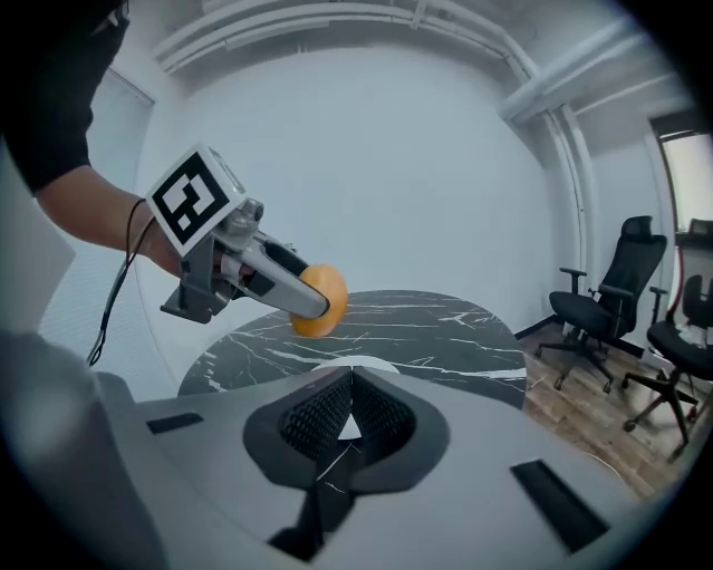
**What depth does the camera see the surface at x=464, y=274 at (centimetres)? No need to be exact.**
102 cm

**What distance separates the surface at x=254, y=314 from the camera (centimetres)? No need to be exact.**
71 cm

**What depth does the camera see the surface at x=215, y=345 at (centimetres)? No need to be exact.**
41 cm

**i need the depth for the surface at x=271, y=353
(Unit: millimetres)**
350 mm

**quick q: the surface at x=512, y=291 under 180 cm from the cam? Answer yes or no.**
Yes

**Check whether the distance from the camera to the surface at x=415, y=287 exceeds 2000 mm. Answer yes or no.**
No

